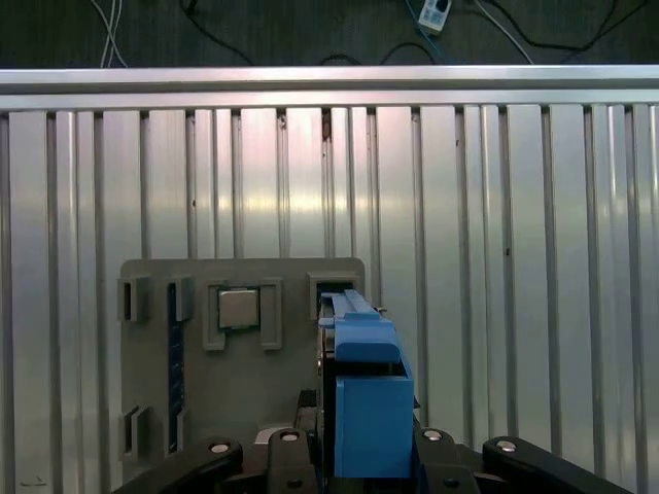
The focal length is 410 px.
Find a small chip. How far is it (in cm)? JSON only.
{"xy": [238, 307], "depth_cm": 34.0}
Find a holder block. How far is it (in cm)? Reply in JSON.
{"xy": [242, 391], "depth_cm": 34.7}
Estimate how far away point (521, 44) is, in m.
1.24
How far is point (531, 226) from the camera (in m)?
0.37
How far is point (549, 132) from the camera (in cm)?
37.2
